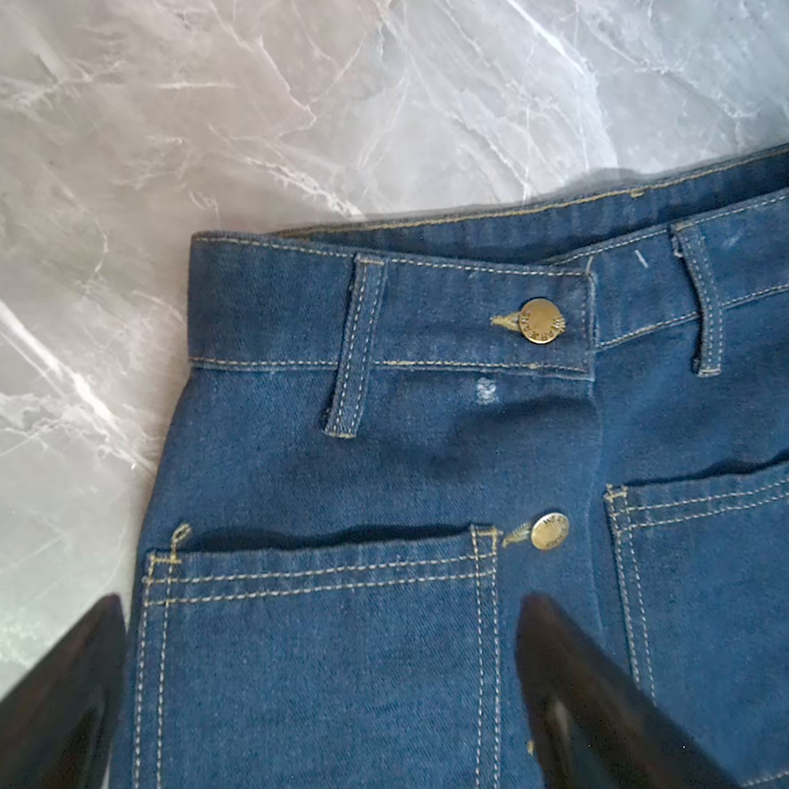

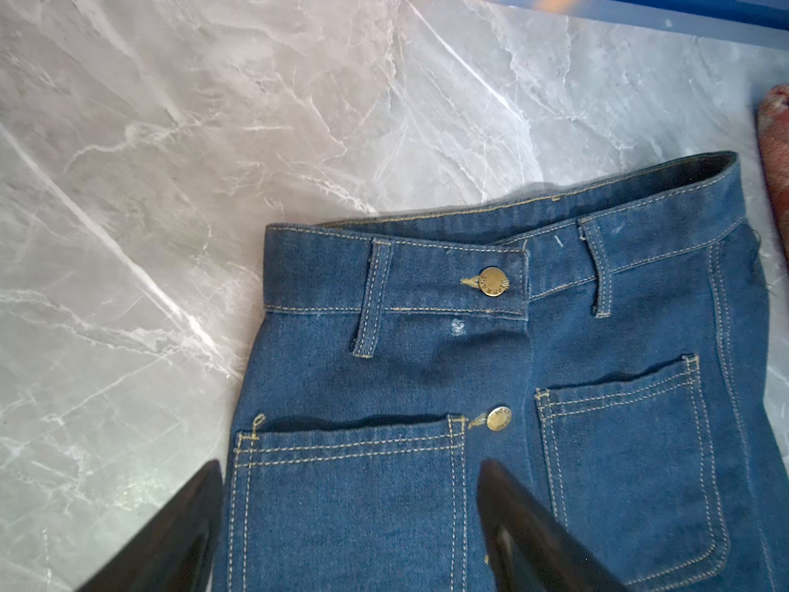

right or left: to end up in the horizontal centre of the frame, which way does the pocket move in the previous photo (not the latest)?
left

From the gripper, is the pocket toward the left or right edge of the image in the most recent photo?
right

